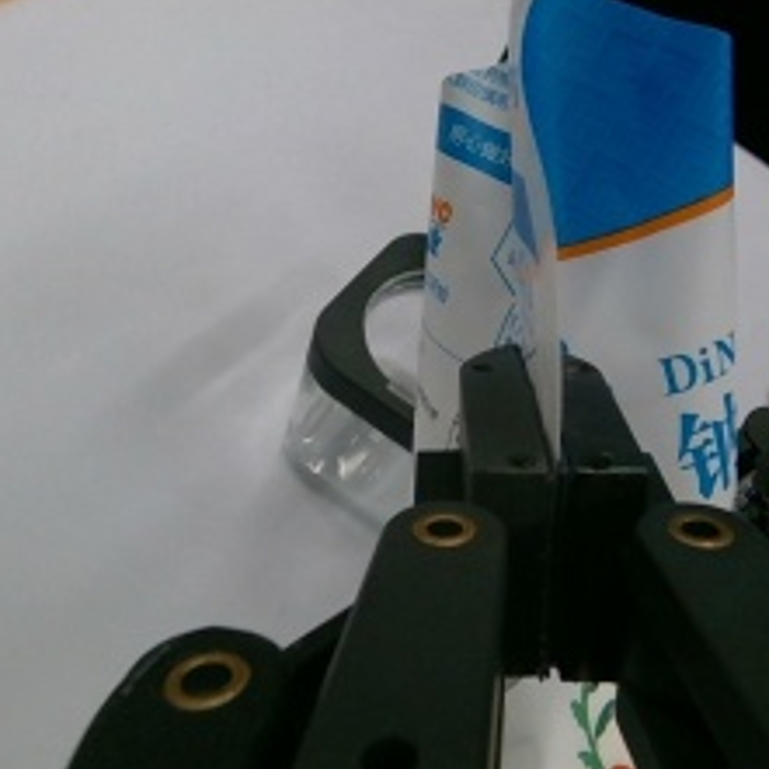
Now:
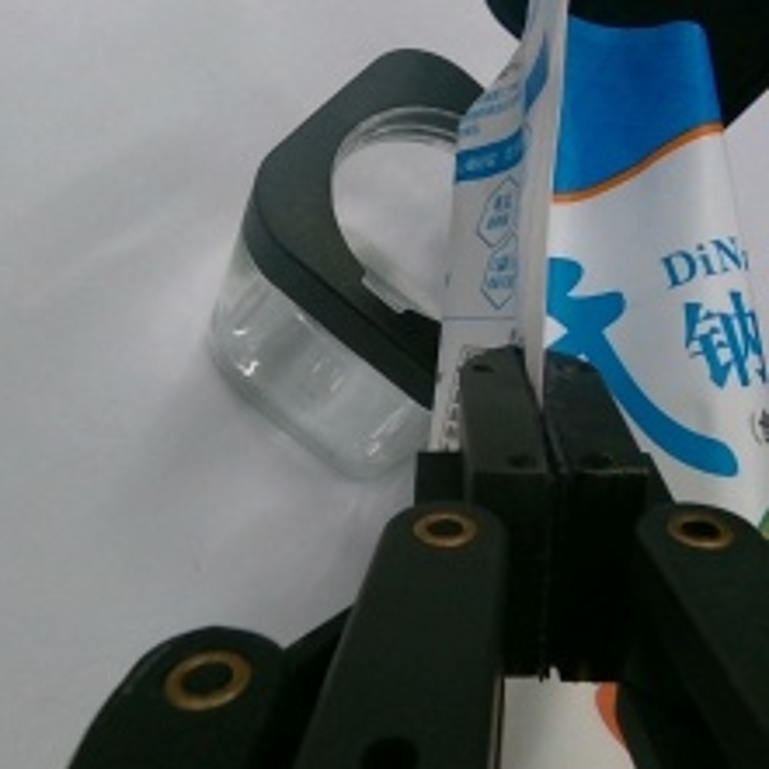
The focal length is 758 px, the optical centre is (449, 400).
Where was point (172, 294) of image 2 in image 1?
[257, 416]
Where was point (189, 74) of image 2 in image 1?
[263, 260]
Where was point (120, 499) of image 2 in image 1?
[225, 566]
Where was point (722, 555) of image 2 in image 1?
on the gripper
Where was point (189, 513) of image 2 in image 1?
[275, 575]
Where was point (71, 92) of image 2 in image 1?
[182, 281]
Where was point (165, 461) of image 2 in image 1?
[256, 537]
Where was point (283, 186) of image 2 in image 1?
[333, 328]
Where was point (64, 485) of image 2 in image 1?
[186, 556]
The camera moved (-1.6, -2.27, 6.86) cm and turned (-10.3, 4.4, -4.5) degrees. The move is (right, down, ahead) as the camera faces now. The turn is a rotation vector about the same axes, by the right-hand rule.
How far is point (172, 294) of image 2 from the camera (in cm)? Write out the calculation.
Match in image 1: (257, 416)
Lens distortion: small
Without the rotation = (257, 416) rotated by (10.3, -4.4, 4.5) degrees = (195, 259)
Disparity in y = 259 - 294 = -35 px
Pixels from centre = 259 - 400 = -141 px
Depth = (focal length * move down - pixels from centre * move ahead) / disparity = (758 * (-2.27) - (-141) * 6.86) / (-35) = (-1720.66 - (-967.26)) / (-35) = -753.4 / (-35) = 21.5 cm
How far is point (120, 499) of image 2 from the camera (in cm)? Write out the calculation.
Match in image 1: (225, 566)
Lens distortion: small
Without the rotation = (225, 566) rotated by (10.3, -4.4, 4.5) degrees = (158, 409)
Disparity in y = 409 - 499 = -90 px
Pixels from centre = 409 - 400 = 9 px
Depth = (focal length * move down - pixels from centre * move ahead) / disparity = (758 * (-2.27) - 9 * 6.86) / (-90) = (-1720.66 - 61.74) / (-90) = -1782.4 / (-90) = 19.8 cm
